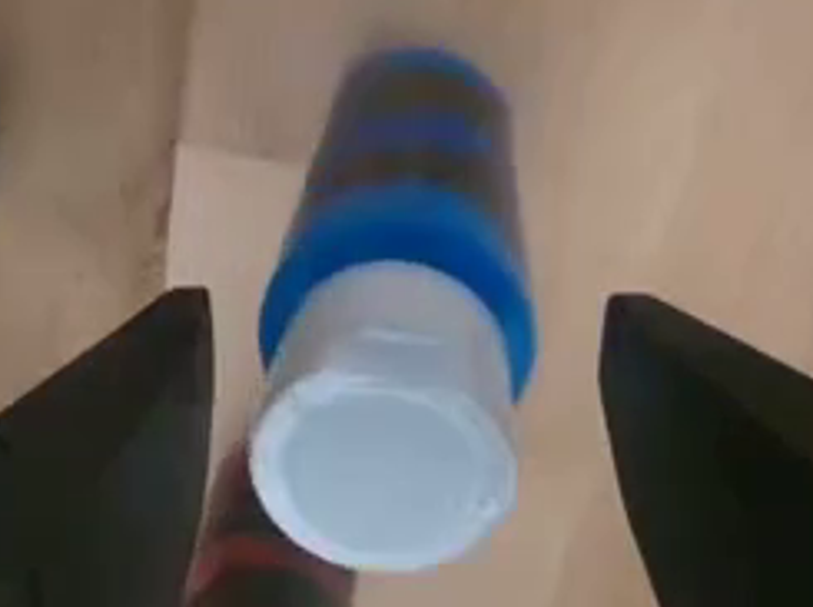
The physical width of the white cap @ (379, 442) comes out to 0.9 inches.
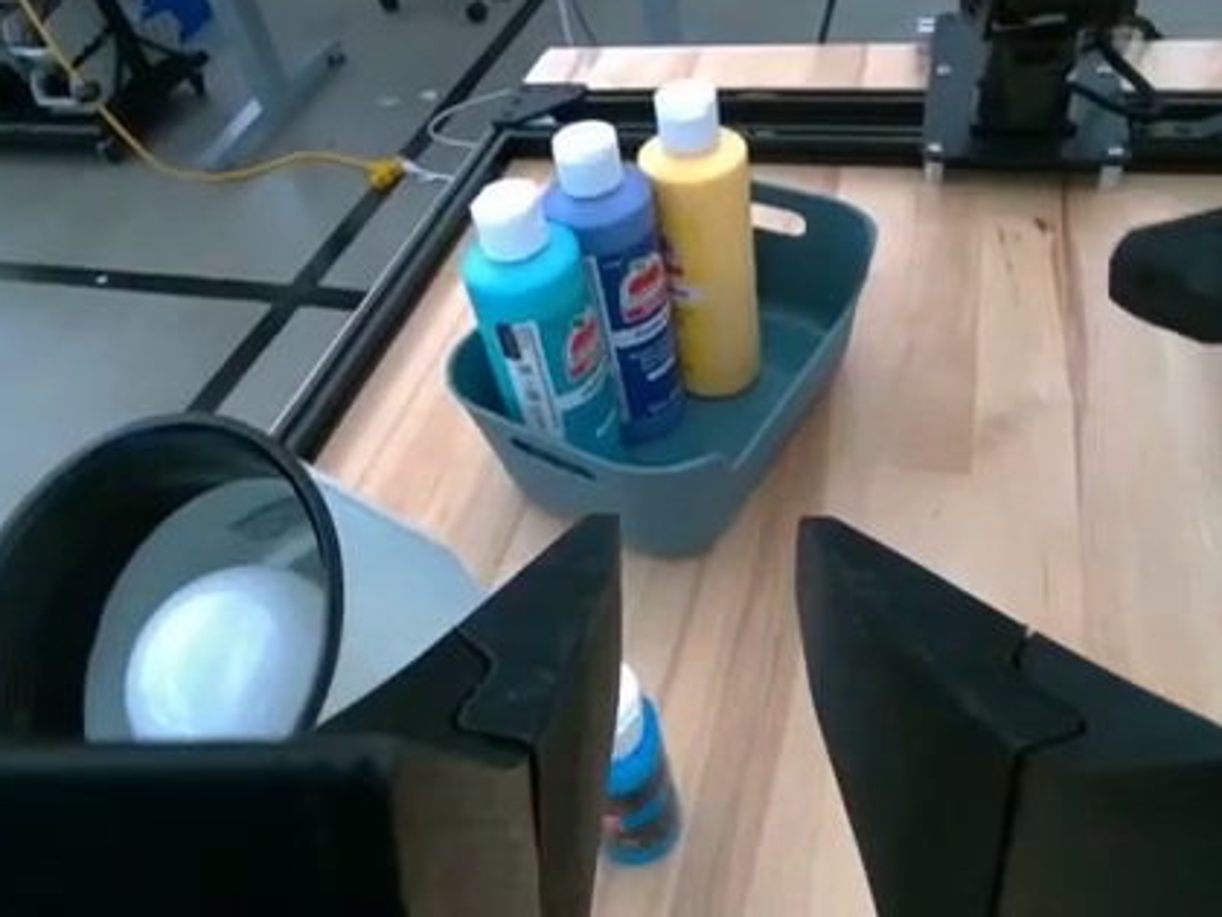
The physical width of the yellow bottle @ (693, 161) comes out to 1.6 inches.
